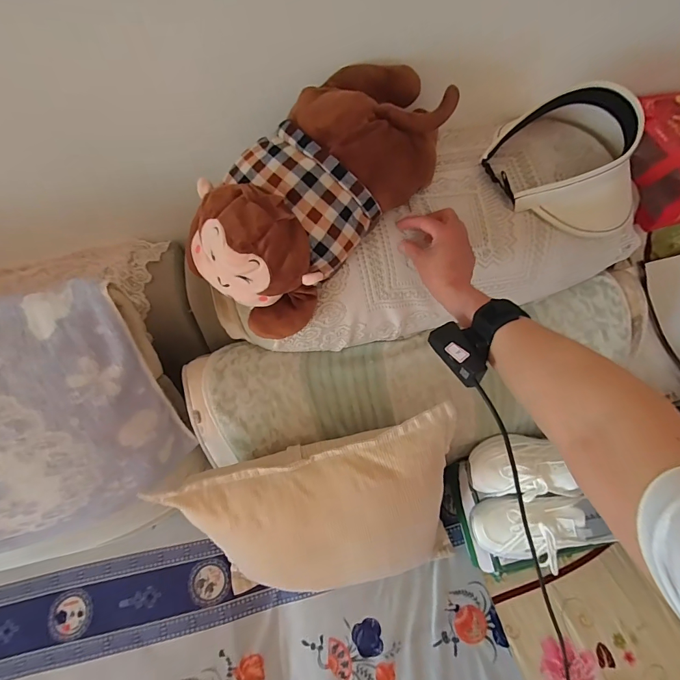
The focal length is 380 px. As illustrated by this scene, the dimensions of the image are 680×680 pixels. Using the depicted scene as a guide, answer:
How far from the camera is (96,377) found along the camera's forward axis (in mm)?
480

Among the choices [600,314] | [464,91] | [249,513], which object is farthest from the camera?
[464,91]

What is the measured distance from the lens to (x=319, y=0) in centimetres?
73.3

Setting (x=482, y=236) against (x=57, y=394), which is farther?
(x=482, y=236)

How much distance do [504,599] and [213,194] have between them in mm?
874

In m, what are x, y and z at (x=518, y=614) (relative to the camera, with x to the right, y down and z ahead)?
(0.342, 0.525, 0.725)

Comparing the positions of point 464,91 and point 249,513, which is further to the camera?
point 464,91

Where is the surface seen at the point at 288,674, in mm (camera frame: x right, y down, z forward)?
(-98, 636, 720)

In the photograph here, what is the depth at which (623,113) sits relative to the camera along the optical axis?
1.746 ft

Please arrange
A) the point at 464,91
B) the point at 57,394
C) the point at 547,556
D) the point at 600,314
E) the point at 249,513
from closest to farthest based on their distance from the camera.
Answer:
the point at 57,394 < the point at 249,513 < the point at 547,556 < the point at 600,314 < the point at 464,91

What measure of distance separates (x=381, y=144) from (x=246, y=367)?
1.251 feet

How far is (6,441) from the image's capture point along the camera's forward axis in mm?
471

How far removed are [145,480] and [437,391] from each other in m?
0.527

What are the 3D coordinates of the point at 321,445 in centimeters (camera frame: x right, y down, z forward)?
(-2.8, 15.9, 57.0)

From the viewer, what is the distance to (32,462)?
19.64 inches

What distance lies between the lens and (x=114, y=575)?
771 millimetres

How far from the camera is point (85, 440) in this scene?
51.6cm

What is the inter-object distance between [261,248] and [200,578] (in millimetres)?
706

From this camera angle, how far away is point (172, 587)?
30.10 inches

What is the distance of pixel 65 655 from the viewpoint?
70.4 centimetres

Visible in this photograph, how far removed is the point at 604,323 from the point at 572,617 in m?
0.573

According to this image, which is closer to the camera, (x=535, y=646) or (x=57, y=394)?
(x=57, y=394)

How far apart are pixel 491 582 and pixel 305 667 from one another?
393 mm
